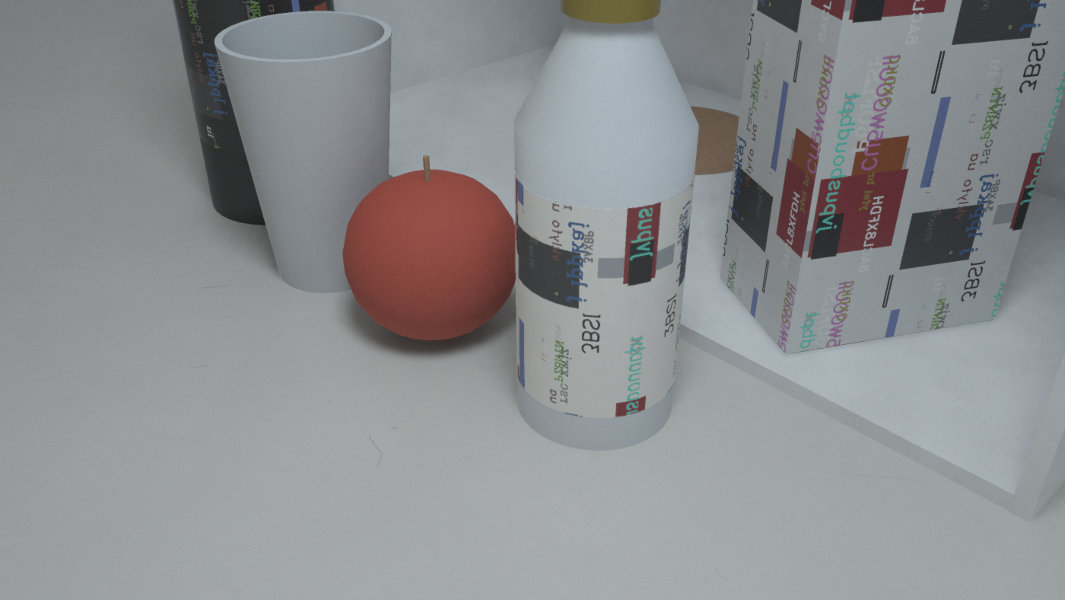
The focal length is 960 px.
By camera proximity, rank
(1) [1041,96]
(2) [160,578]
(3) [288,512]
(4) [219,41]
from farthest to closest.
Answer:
(4) [219,41] → (1) [1041,96] → (3) [288,512] → (2) [160,578]

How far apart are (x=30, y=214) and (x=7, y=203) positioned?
0.022 meters

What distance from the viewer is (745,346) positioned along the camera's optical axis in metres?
0.388

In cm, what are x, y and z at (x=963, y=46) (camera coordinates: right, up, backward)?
(14.9, 8.7, -33.0)

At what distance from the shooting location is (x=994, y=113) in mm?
348

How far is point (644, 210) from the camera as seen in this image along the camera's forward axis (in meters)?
0.296

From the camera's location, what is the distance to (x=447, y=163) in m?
0.543

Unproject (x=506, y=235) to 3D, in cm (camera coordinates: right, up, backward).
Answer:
(-1.0, 2.6, -38.1)

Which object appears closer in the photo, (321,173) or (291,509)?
(291,509)

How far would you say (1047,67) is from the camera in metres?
0.344

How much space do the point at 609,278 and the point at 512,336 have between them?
4.26 inches

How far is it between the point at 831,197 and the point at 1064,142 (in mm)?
223

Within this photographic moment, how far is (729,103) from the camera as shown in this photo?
62.5 cm

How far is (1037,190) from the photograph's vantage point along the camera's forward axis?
510 millimetres

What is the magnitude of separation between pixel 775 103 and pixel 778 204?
3.8 cm

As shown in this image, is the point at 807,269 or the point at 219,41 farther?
the point at 219,41

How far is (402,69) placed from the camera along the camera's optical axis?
642 millimetres

